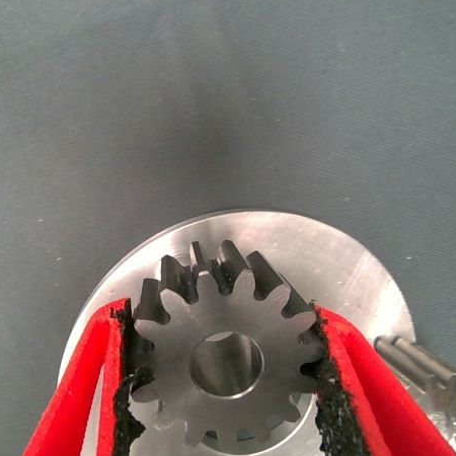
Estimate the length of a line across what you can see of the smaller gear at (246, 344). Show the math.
True span: about 3.8 cm
Endpoints: (144, 343), (321, 346)
Apparent span = sqrt((321 - 144)^2 + (346 - 343)^2) = 177 px
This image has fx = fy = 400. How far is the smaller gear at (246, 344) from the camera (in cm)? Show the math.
Depth = focal length * true span / apparent span = 400 * 3.8 / 177 = 8.6 cm
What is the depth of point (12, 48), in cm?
12.8
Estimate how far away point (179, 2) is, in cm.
13.3
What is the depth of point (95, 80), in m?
0.133
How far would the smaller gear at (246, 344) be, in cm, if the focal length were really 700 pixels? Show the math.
Depth = focal length * true span / apparent span = 700 * 3.8 / 177 = 15.0 cm
